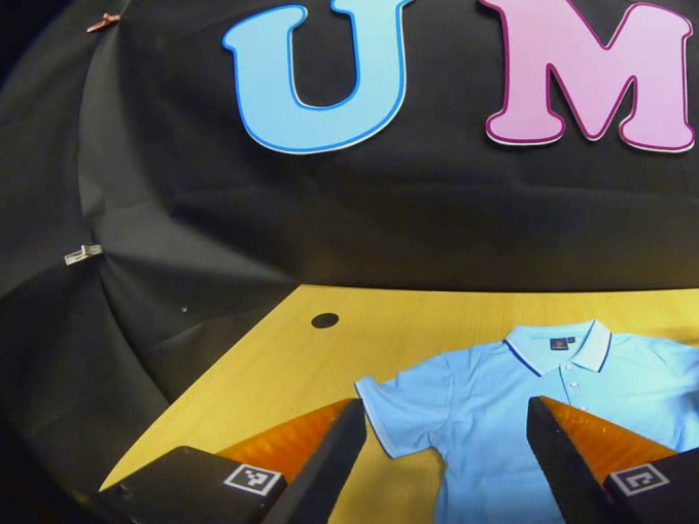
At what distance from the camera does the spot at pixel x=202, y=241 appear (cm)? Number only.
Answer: 69.3
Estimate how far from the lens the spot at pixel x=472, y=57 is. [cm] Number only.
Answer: 33.8
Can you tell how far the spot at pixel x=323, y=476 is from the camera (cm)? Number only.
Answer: 9.2
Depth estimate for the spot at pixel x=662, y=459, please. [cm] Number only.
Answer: 4.6
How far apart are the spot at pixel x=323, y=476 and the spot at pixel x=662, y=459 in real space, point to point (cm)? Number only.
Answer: 11.1
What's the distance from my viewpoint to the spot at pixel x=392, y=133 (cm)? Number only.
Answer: 44.2
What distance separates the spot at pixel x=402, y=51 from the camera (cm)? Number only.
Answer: 36.7
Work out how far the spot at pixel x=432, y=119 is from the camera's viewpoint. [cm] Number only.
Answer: 40.9
